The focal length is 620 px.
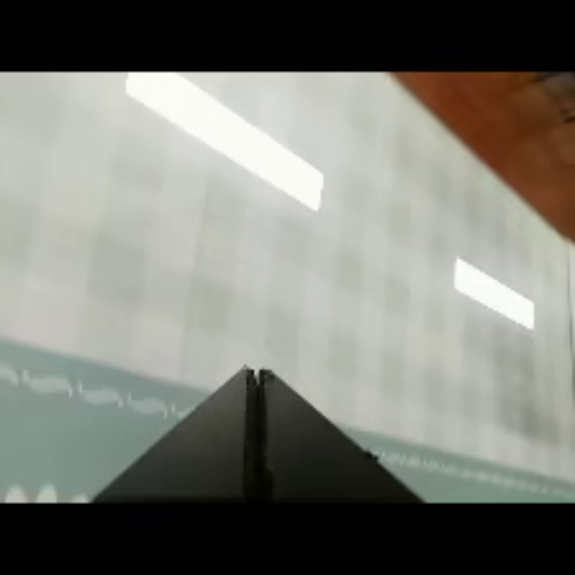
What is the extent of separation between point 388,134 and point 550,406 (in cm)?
45.5

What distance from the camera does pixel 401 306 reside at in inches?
24.62

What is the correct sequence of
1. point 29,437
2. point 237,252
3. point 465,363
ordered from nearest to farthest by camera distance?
point 29,437 → point 237,252 → point 465,363

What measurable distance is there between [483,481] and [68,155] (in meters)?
0.557

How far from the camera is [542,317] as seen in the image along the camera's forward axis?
34.46 inches

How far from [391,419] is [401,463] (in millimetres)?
43

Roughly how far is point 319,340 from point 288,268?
0.068 meters

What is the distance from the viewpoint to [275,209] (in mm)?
513

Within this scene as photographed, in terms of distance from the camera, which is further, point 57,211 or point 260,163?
point 260,163

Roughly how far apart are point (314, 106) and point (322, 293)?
0.176 meters

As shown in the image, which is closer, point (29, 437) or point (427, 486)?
point (29, 437)

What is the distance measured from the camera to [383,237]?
0.620 m

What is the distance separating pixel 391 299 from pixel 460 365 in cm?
14.3

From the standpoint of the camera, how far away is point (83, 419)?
36.6cm

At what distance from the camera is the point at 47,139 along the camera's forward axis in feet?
1.229

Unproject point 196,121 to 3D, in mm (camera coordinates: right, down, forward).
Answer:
(-54, -132, 464)

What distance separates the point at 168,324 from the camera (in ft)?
1.376

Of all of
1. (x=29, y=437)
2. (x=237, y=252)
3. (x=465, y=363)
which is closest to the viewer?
(x=29, y=437)

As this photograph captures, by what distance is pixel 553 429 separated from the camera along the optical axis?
2.752 feet

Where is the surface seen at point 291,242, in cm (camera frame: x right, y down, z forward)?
(2.0, -4.6, 52.1)

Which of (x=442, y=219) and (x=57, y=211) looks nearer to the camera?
(x=57, y=211)

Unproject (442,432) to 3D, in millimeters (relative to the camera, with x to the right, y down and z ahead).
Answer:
(183, 141, 645)

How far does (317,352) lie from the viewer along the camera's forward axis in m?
0.523
